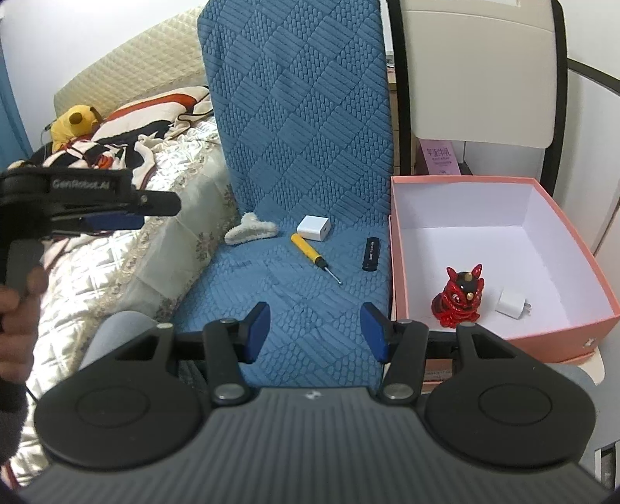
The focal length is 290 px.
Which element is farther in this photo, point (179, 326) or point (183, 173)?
point (183, 173)

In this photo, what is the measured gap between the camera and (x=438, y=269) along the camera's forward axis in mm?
460

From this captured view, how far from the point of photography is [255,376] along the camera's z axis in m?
0.360

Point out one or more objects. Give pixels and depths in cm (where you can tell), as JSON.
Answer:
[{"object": "small white plug", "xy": [514, 304], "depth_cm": 34.2}, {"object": "pink box", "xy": [555, 343]}, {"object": "red lion figurine", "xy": [459, 296], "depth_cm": 32.9}, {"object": "yellow plush toy", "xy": [76, 121]}]

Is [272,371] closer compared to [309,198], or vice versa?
[272,371]

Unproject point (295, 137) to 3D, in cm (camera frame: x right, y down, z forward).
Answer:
(-4.2, -19.2, 52.8)

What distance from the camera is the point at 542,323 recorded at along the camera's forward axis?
12.89 inches

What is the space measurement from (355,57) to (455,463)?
1.678 ft

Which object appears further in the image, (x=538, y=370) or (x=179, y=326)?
(x=179, y=326)

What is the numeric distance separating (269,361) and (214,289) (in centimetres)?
19.5

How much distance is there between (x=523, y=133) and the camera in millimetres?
399

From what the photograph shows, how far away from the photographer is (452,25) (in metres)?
0.329

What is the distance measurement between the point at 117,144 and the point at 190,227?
2.670 ft

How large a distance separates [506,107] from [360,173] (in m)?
0.311

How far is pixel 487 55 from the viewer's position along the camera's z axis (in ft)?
1.119

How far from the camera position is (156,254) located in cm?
43.3

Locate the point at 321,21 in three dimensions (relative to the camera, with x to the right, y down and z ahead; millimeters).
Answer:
(7, -367, 383)

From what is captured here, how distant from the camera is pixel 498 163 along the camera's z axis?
911mm
